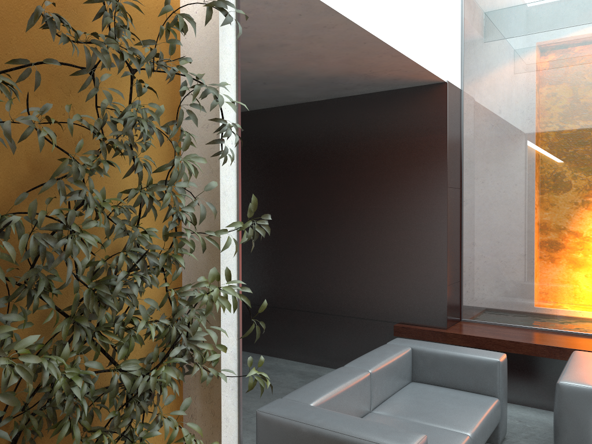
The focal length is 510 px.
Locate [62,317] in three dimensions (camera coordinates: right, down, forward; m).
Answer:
(-0.90, 0.36, 1.97)

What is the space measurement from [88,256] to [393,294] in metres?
4.03

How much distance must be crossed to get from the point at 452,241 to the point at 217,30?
11.7 feet

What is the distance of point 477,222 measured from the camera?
526 cm

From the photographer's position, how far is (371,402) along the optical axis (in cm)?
354

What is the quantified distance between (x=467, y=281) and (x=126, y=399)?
410 centimetres

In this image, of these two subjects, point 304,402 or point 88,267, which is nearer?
point 88,267

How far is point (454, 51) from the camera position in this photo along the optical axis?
5.14m

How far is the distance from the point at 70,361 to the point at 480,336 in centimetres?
377

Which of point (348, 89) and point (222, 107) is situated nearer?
point (222, 107)

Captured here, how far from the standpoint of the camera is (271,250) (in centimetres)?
616

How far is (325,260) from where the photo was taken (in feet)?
18.8

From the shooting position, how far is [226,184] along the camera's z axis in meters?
2.37

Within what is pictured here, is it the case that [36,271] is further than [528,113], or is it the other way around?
[528,113]

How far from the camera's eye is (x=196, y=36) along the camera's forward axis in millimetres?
2393

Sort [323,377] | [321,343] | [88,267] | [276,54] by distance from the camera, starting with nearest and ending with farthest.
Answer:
[88,267] < [323,377] < [276,54] < [321,343]

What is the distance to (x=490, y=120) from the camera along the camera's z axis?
17.0 feet

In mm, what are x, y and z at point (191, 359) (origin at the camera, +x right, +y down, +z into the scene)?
(-413, 546, 2031)

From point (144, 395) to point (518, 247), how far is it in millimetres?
4205

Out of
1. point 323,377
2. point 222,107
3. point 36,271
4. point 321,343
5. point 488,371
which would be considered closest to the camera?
point 36,271

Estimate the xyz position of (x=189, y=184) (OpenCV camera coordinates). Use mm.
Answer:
(-435, -153, 2104)

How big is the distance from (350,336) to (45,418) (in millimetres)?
4126

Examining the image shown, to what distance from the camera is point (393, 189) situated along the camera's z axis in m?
5.27
